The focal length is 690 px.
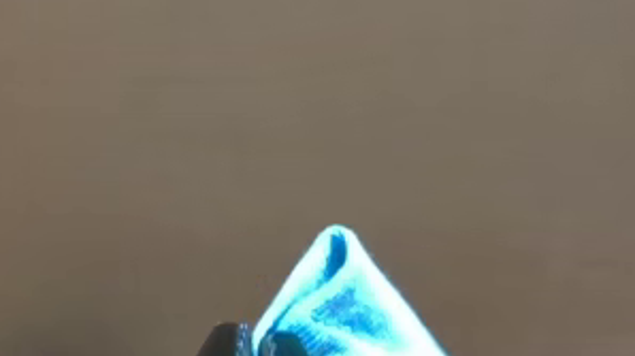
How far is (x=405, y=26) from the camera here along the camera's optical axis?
0.466 meters

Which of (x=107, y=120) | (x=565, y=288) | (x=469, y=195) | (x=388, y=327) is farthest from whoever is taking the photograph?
(x=565, y=288)

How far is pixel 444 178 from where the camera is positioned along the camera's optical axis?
22.04 inches

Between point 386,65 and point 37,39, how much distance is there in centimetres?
24.6

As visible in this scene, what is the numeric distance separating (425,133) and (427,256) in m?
0.138

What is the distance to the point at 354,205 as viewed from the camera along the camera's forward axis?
1.897 feet

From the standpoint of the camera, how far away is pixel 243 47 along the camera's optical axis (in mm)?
474

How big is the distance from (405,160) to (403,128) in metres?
0.032

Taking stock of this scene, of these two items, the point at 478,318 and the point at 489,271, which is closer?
the point at 489,271

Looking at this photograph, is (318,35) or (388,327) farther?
(318,35)

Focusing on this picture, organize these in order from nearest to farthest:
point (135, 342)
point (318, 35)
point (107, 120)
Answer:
point (318, 35), point (107, 120), point (135, 342)

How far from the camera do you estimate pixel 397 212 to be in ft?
1.918

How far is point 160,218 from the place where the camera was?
58.8cm

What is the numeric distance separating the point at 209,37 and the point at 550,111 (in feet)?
0.834

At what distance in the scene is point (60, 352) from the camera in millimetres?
719

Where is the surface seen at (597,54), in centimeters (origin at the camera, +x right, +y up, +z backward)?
(19.2, 8.6, -48.7)

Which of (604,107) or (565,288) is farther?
(565,288)

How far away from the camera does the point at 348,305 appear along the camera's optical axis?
122mm

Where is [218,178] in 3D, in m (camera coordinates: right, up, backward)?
(-0.081, 0.001, -0.556)

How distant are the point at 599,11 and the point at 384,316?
407mm

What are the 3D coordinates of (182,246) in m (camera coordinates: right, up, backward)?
(-0.120, -0.059, -0.611)

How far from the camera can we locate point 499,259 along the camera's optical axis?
62.4 cm

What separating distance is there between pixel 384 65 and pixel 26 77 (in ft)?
0.852
